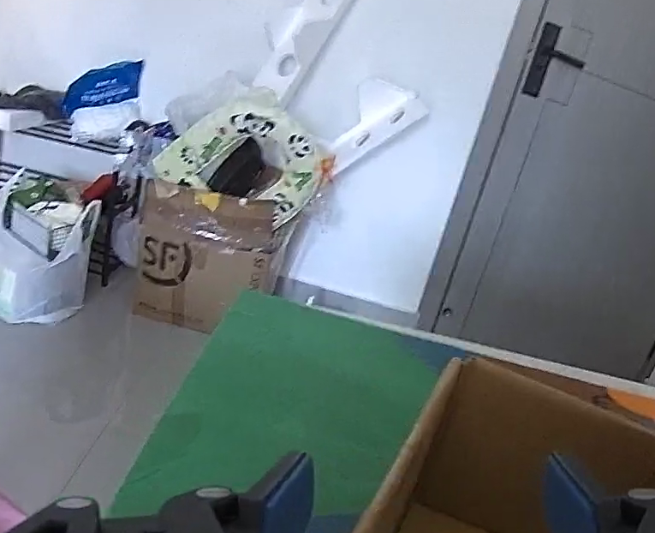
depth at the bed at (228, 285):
Bed not visible.
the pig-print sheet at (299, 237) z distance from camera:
Pig-print sheet not visible.
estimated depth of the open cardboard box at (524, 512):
0.31 m.
